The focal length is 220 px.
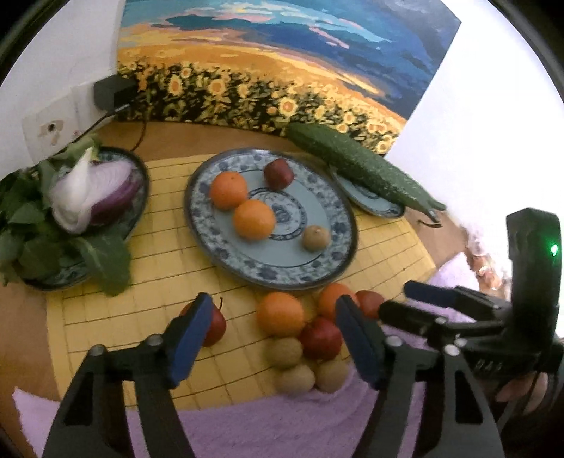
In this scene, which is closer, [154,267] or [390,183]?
[154,267]

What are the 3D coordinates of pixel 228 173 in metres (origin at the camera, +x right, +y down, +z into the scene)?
(-0.038, -0.059, 0.181)

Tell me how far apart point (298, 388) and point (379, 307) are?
0.08 metres

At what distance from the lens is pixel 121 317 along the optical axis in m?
0.12

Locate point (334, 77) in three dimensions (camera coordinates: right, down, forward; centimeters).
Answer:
(9.1, -23.8, 24.0)

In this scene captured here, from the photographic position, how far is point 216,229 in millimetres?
180

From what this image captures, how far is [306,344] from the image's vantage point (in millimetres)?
134

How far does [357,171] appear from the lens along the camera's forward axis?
25.9cm

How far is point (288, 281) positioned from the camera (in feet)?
0.55

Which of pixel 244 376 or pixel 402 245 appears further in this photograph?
pixel 402 245

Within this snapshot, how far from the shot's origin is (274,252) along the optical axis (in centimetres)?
18.6

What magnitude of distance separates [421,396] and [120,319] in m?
0.28

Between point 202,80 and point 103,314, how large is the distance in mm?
303

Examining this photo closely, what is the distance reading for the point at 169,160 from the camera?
0.721ft

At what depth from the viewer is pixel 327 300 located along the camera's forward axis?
0.503 ft

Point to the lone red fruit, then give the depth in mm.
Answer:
(217, 326), 124 mm

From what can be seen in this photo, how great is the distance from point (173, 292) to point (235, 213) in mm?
79

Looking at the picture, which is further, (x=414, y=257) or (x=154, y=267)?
(x=414, y=257)
